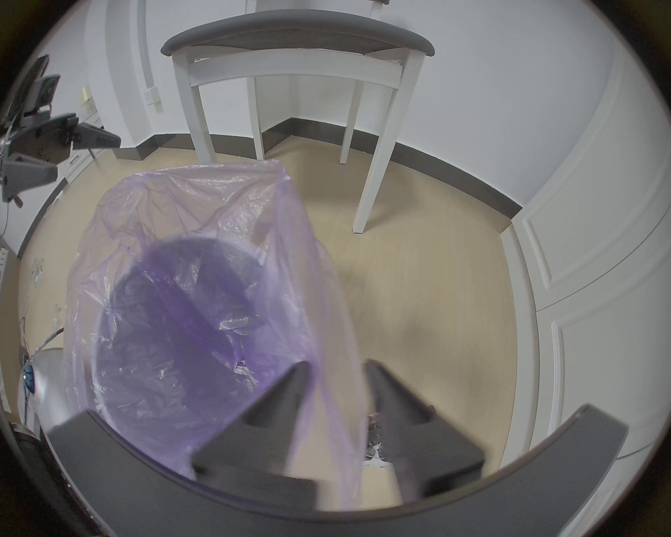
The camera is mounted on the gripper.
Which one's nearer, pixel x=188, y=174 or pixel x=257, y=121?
pixel x=188, y=174

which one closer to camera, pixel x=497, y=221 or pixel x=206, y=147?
pixel x=206, y=147

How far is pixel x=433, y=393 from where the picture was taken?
31.3 centimeters

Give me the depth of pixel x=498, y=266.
51.9 centimeters

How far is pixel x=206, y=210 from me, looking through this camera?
11.5 centimeters

